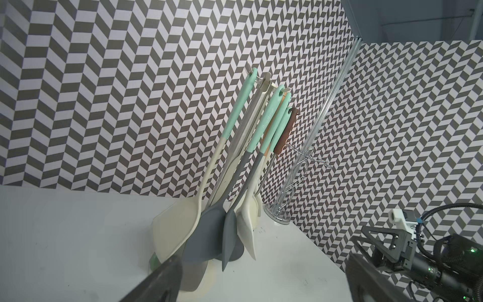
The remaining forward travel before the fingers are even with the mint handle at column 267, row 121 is 8.6 in.
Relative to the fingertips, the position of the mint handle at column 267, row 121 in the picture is higher.
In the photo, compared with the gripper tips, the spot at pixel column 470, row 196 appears higher.
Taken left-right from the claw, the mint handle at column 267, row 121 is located 0.7 in to the right.
